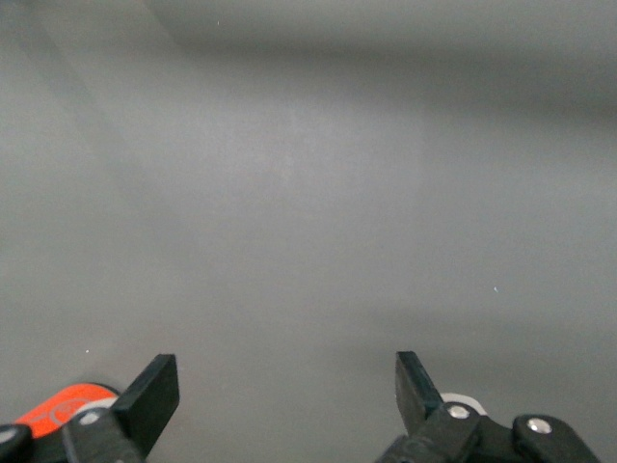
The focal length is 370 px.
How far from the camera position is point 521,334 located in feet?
1.933

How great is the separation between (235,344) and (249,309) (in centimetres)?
6.9

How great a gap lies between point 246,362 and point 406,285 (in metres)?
0.304

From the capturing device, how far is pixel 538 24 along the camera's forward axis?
0.559 m

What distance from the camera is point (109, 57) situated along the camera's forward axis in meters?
0.643

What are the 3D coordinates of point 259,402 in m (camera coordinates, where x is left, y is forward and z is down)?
(0.090, 0.649, 0.291)

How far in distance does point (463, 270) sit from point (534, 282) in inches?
4.34

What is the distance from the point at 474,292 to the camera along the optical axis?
59.4 cm

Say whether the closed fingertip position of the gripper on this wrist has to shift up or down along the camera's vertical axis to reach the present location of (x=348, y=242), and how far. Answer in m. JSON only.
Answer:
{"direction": "up", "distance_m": 0.051}

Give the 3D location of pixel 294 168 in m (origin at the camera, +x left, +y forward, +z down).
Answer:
(0.028, 0.617, -0.111)

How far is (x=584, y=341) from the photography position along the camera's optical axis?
0.578 metres

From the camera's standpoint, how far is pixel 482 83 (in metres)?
0.574

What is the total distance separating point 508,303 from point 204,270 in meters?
0.503

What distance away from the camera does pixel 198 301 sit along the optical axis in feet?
2.140

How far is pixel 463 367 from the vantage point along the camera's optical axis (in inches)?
23.74

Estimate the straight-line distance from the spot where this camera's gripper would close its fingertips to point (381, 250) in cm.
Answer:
46.2

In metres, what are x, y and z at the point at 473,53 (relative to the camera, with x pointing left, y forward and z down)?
(-0.251, 0.572, -0.281)

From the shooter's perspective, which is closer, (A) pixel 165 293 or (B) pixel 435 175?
(B) pixel 435 175

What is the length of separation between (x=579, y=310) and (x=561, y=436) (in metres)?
0.603

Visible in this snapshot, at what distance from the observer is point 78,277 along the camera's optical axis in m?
0.679

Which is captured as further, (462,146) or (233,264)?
(233,264)

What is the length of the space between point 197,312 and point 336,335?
0.810 ft

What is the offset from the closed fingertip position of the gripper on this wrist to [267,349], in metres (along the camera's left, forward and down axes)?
(0.065, 0.477, 0.134)

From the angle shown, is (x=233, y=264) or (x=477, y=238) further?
(x=233, y=264)

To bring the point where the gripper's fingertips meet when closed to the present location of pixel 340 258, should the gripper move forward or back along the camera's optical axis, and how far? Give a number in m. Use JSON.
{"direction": "forward", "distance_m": 0.452}
